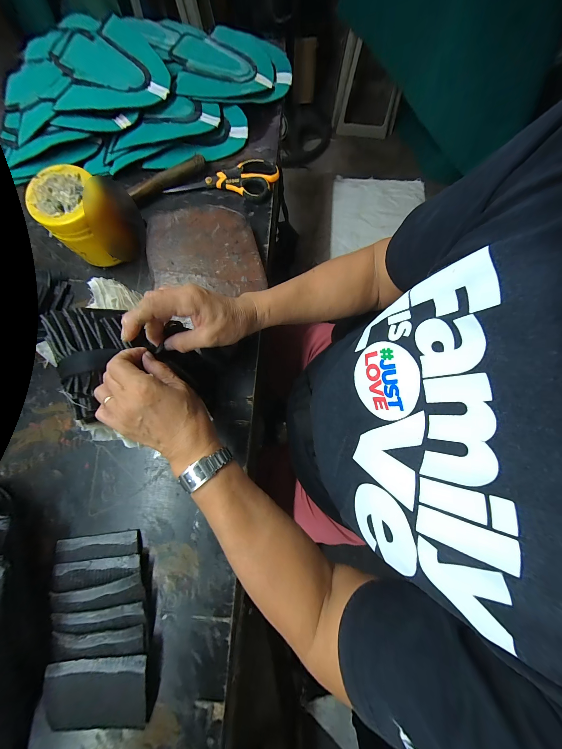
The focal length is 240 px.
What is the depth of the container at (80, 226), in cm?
35.0
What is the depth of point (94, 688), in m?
0.26
